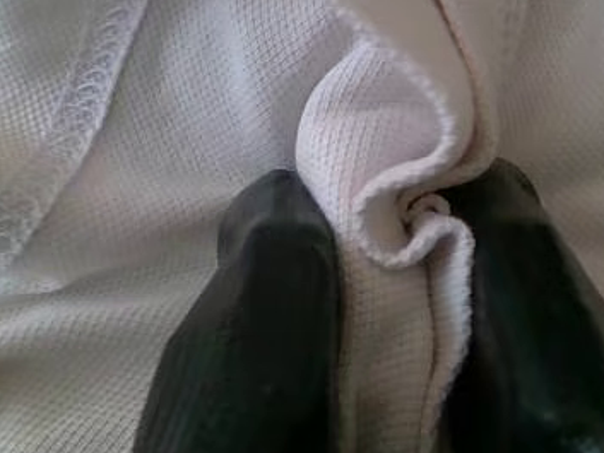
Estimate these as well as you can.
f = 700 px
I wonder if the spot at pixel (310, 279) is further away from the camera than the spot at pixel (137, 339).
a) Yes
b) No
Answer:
b)
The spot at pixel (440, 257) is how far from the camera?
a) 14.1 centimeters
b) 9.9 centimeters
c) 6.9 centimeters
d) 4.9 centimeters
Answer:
c)
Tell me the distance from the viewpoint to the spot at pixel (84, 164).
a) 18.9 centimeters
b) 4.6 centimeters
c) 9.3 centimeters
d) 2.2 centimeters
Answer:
c)
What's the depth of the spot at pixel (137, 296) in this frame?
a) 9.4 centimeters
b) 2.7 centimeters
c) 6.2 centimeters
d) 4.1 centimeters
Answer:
a)
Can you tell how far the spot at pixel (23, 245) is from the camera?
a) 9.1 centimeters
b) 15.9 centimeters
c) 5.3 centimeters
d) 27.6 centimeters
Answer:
a)
